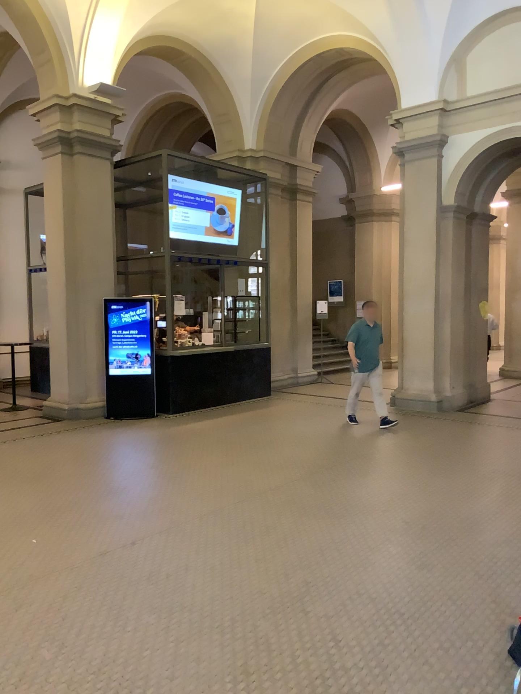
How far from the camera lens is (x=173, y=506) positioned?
15.2ft

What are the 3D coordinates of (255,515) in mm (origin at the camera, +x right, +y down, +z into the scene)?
(-33, 1360, 4465)

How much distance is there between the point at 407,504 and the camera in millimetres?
4688

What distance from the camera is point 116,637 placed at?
9.35ft

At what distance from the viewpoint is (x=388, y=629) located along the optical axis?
2.91 metres

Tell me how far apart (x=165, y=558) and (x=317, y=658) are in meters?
1.36

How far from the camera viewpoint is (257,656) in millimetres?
2693

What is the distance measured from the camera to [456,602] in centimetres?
316

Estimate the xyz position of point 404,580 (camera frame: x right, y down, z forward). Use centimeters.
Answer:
(86, 143, 342)

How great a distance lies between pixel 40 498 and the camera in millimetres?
4863

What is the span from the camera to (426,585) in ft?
11.0

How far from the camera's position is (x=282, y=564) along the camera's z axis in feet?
11.9

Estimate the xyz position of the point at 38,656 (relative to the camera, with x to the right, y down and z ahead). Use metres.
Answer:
(-1.04, 1.49, 2.71)

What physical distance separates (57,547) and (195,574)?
3.51ft
